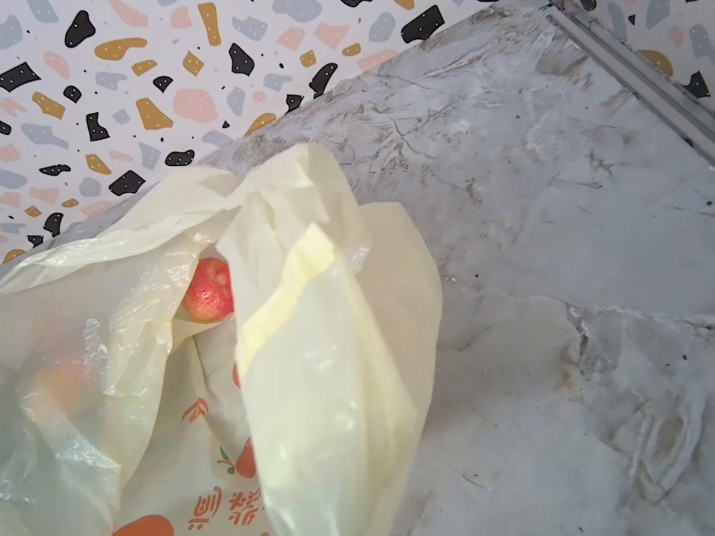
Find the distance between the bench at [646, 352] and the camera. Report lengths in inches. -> approximately 12.5 in
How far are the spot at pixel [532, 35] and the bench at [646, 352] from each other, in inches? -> approximately 14.5 in
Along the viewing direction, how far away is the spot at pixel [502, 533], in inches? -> approximately 11.3 in
